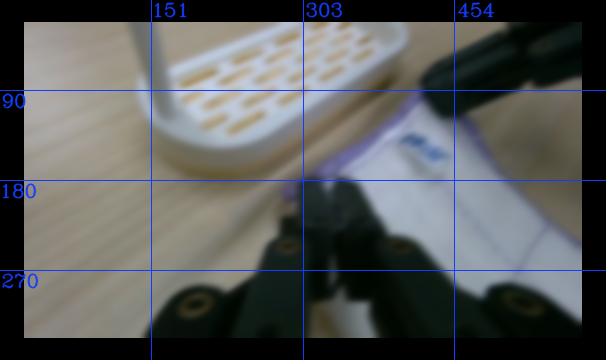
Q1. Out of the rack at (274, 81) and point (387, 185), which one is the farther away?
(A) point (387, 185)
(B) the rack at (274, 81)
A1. B

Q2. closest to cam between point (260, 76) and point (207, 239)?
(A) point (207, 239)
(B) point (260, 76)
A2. A

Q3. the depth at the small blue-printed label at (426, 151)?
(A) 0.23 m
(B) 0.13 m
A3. B

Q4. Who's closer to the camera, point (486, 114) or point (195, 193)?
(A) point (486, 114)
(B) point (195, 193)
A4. B

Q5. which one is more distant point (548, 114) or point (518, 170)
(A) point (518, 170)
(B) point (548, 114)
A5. B

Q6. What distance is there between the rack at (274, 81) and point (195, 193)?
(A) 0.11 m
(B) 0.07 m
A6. B

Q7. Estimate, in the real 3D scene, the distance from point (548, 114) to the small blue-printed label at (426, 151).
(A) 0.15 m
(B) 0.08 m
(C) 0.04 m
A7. A

